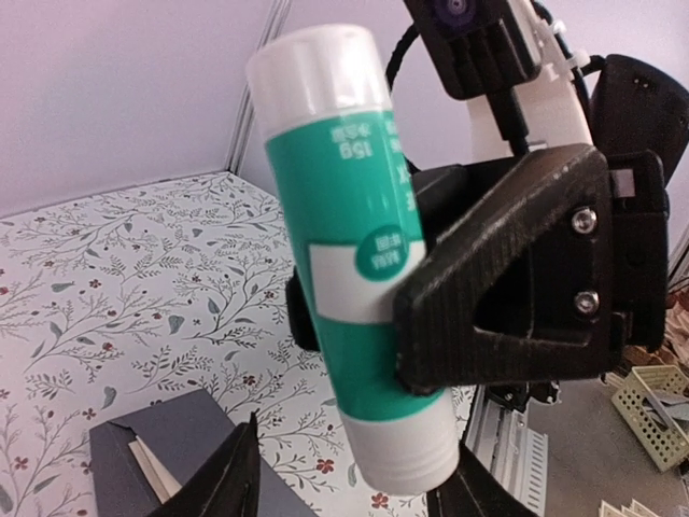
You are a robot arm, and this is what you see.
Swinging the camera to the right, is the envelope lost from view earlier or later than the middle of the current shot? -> earlier
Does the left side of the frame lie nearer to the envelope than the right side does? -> yes
